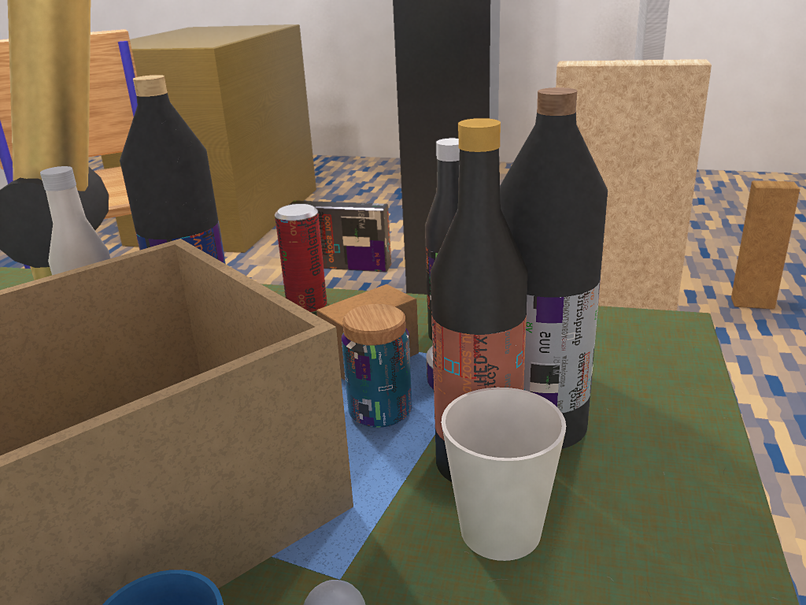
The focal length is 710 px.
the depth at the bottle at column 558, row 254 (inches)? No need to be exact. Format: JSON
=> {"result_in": 22}
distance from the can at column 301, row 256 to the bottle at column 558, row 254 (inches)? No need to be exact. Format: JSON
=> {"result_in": 16}
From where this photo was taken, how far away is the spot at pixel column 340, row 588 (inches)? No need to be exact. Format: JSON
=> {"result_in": 18}
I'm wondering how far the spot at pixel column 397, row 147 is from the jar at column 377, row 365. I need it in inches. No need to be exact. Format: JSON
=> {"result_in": 132}
